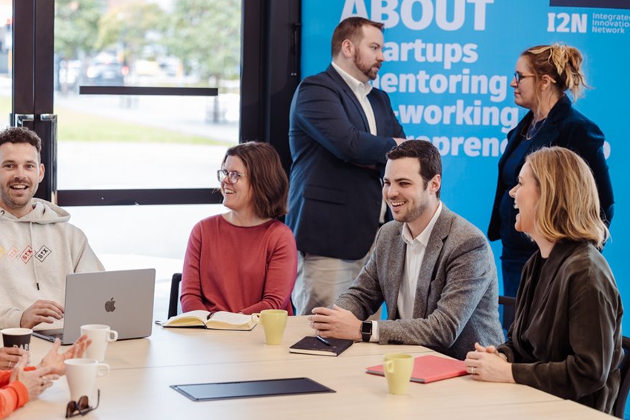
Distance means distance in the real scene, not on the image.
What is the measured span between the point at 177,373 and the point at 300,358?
379 millimetres

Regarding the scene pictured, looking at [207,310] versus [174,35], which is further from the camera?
[174,35]

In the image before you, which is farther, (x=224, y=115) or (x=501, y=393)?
(x=224, y=115)

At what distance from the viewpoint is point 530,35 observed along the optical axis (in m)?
4.56

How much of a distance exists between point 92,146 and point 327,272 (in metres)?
1.26

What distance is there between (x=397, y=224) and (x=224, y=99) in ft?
5.11

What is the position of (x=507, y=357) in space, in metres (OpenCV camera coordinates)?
(0.56, 0.43, 2.69)

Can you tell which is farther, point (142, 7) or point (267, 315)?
point (142, 7)

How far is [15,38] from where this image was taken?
419 cm

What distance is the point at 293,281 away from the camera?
3570 mm

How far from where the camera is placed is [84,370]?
2.05 m

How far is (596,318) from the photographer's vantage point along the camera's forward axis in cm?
242

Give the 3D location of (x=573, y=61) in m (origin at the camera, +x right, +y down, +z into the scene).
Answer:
(1.07, -0.62, 3.85)

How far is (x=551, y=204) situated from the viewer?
102 inches

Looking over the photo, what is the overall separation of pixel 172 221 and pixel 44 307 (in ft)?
5.31

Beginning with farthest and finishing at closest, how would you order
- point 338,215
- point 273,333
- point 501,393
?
1. point 338,215
2. point 273,333
3. point 501,393

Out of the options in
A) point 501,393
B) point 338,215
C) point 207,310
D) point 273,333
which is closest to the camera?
point 501,393

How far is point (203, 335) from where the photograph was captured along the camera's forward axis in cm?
288

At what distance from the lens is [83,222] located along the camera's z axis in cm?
439

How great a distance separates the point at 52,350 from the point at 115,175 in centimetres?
225

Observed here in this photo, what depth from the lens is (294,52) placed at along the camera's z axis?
14.7 feet

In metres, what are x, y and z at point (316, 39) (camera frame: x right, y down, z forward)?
(0.01, -0.81, 4.41)

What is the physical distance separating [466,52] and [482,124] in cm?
36
